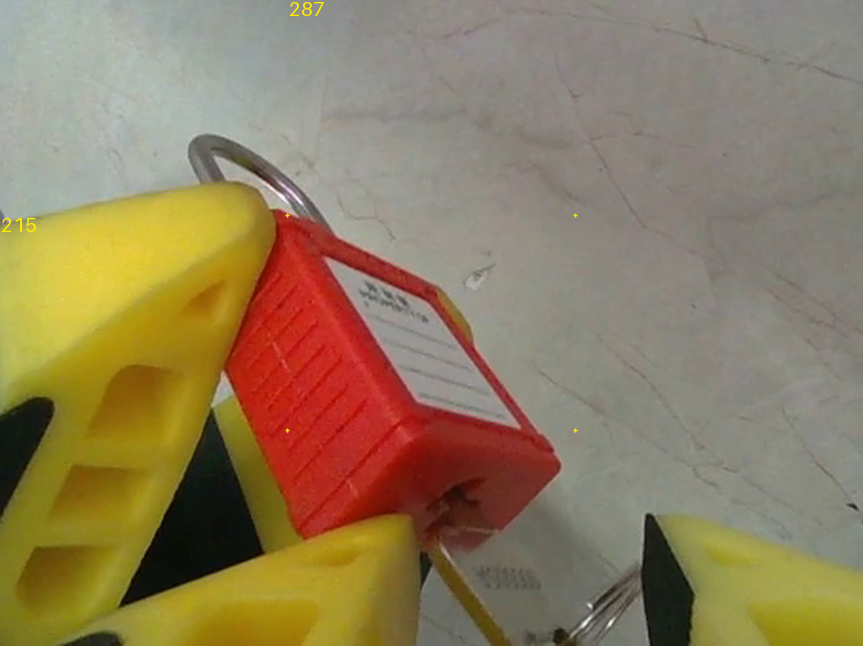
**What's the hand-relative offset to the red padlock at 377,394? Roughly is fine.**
That's 0.02 m to the left, 0.02 m up and 0.00 m forward.

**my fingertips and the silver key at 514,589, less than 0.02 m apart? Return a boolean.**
True

